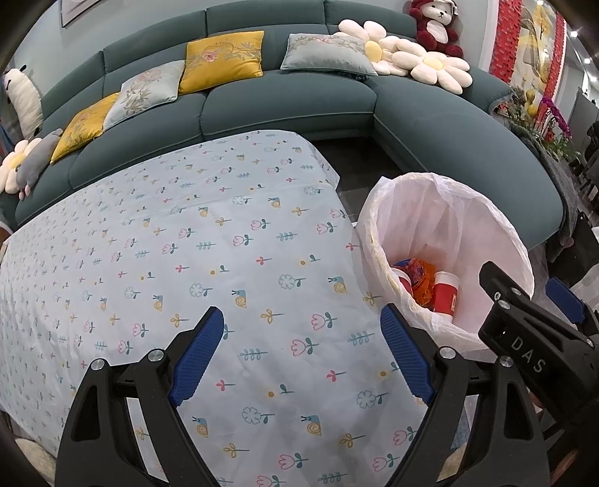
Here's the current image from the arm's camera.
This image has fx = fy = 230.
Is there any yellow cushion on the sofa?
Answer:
Yes, there is
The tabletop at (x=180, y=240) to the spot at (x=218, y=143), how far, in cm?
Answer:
roughly 24.3 cm
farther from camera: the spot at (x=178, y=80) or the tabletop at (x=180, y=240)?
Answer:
I'd go with the spot at (x=178, y=80).
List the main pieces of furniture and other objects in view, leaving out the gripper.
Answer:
Sofa, cushions, plush toys, covered table, lined bin
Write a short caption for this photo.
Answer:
Gripper over a covered table in a living room
